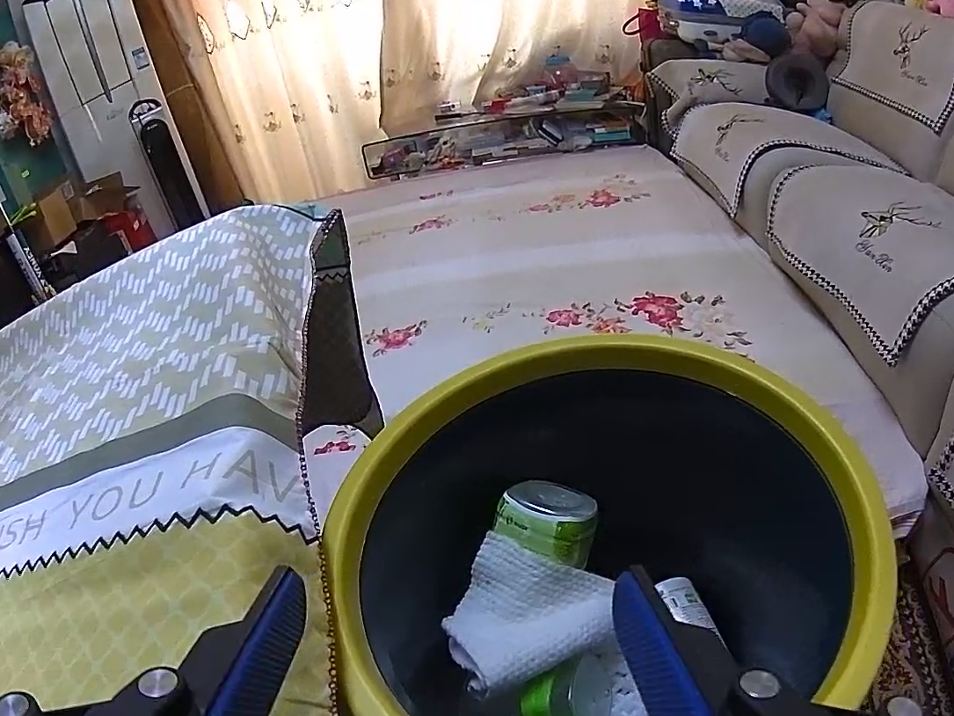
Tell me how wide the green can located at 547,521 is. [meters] Around 0.054 meters across.
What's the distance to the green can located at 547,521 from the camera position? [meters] 0.270 meters, roughly.
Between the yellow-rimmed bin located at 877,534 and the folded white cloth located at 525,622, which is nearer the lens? The yellow-rimmed bin is the nearer one.
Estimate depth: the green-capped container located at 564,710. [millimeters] Roughly 237 millimeters.
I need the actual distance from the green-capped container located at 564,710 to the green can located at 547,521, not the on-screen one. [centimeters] ~9.7 centimeters
